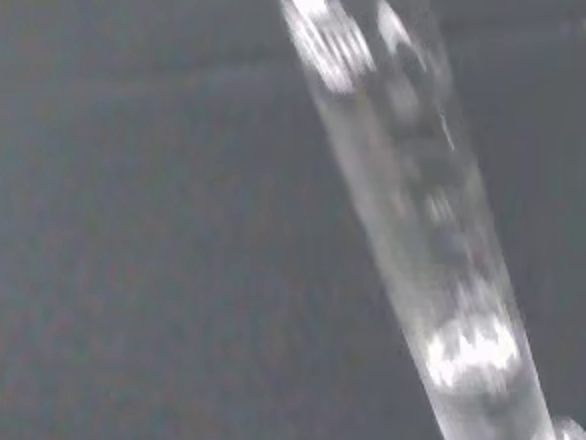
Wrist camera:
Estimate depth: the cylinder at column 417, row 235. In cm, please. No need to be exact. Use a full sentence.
Seen from the camera, the cylinder at column 417, row 235 lies at a depth of 24 centimeters.
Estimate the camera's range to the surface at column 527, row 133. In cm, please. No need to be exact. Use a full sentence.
From where the picture was taken, the surface at column 527, row 133 is about 44 centimeters away.
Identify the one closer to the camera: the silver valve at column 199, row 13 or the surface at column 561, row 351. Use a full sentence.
There isn't a silver valve in this view.
